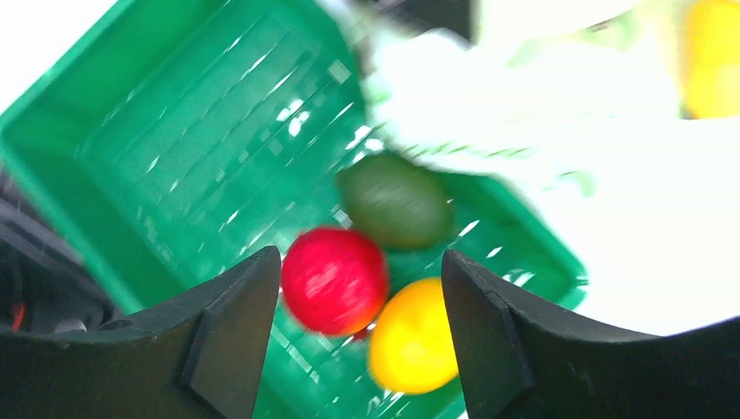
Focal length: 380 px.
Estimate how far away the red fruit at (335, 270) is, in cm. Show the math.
Real span ≈ 7.2 cm
Endpoints: (335, 227), (335, 336)
Span in pixels = 336 − 227 = 109 px
Depth = focal length × real span ÷ span in pixels = 380 × 7.2 ÷ 109 = 25.1 cm
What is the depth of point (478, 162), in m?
0.211
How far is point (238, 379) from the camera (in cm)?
9.7
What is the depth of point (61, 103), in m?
0.289
